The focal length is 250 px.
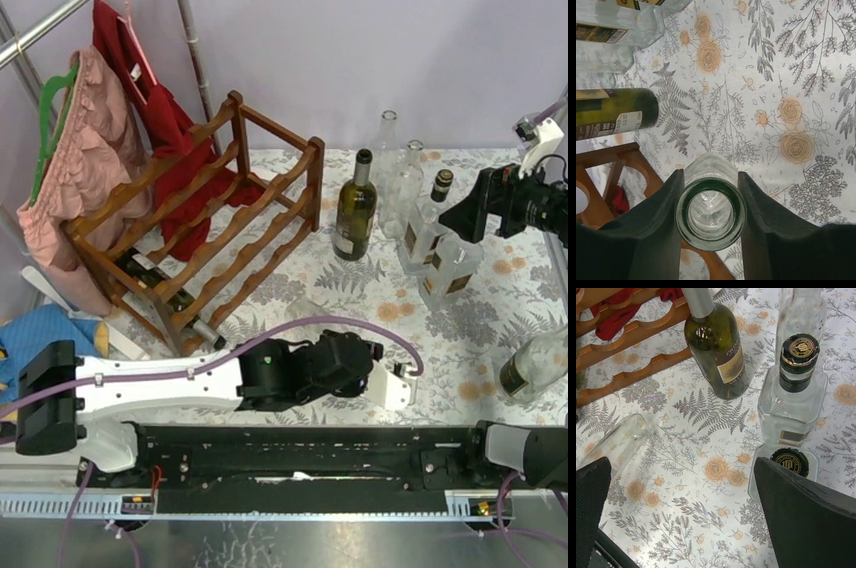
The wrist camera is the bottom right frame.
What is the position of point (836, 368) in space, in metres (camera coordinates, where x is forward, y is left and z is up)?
(0.487, -0.216, 0.108)

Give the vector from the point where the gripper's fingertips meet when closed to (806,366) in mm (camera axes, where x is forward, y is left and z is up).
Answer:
(62, -90, 69)

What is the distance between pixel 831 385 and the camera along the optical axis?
480 mm

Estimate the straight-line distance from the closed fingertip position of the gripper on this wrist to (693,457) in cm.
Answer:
35.0

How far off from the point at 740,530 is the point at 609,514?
0.269 metres

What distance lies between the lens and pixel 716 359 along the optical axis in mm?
356

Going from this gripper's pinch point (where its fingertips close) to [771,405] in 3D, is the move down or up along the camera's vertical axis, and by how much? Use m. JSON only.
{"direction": "up", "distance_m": 0.045}

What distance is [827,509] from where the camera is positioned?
8.0 centimetres

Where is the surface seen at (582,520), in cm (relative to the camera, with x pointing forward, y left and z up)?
(10.2, 5.8, -4.0)

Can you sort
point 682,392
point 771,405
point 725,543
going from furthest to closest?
point 682,392, point 725,543, point 771,405

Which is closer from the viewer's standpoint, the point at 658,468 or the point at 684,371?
the point at 658,468

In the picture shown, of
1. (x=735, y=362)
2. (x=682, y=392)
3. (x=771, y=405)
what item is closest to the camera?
(x=771, y=405)

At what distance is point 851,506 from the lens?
8.2 cm

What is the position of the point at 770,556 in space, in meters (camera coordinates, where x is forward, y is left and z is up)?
(0.425, -0.088, -0.212)

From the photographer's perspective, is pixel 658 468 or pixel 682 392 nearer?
pixel 658 468

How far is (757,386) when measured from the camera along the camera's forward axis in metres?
0.509

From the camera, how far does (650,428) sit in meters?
0.530

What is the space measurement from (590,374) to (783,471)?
614mm

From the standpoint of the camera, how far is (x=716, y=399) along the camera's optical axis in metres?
0.518

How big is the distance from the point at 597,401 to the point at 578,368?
5.28 inches

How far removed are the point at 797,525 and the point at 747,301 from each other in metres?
0.563

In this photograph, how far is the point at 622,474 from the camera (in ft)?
1.689

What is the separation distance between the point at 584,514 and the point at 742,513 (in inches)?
14.96

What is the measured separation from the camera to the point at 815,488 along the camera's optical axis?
3.97 inches

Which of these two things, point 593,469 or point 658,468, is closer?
point 593,469

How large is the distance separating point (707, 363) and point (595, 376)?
0.368m

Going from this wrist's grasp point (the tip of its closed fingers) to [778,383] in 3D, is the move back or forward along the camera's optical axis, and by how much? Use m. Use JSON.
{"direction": "forward", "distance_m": 0.117}
